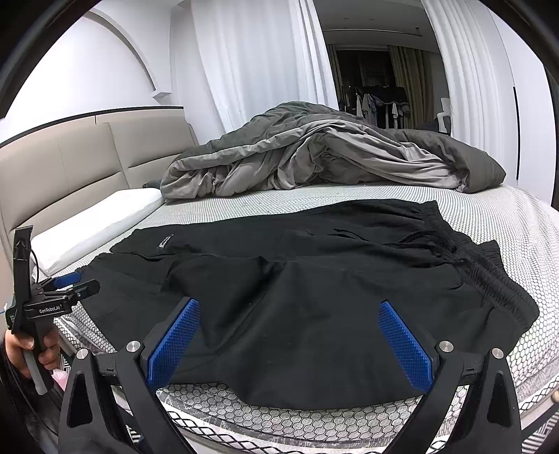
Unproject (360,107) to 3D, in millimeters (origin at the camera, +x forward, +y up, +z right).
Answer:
(2950, 2094, 1240)

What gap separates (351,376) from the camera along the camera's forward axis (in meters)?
0.145

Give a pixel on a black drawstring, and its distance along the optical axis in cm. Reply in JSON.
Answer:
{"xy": [426, 244], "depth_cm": 28.9}

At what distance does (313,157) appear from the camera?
0.752 m

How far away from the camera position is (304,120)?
2.273 ft

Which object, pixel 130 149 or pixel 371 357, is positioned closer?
pixel 371 357

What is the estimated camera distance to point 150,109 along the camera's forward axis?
1323mm

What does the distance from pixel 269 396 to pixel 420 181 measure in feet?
2.700

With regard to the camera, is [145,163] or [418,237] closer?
[418,237]

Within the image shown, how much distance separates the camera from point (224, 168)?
80.0cm

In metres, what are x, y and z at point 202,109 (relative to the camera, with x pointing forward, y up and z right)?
(1.750, 1.240, -0.821)

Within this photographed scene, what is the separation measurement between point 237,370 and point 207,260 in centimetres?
15.6

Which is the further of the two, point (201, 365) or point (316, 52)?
point (316, 52)

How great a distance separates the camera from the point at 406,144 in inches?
28.81

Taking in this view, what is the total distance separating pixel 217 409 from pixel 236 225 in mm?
406

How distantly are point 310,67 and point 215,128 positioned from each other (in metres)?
1.074

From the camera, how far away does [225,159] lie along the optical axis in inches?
29.78

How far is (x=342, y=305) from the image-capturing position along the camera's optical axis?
0.218 m
